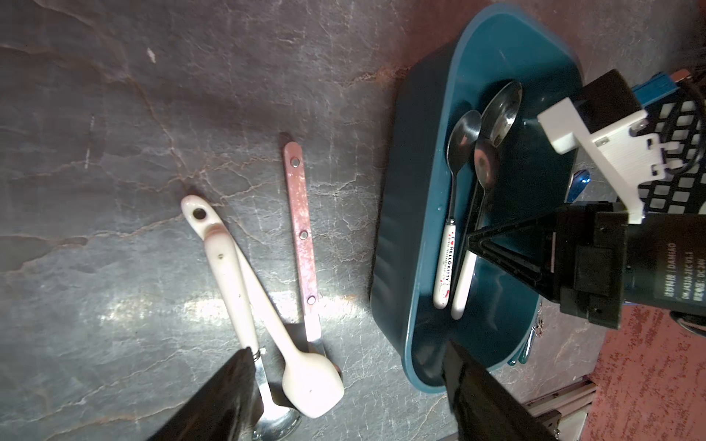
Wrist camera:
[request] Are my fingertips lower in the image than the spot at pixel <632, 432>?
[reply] No
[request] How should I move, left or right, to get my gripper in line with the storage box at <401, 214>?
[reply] Right
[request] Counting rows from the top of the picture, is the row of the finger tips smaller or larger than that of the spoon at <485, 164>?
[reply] Larger
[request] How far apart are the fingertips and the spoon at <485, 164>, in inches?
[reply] 8.4 in
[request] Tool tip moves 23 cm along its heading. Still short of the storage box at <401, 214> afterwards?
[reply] No
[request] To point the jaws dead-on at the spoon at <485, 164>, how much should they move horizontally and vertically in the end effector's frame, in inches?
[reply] Right by 5.1 in and up by 1.0 in
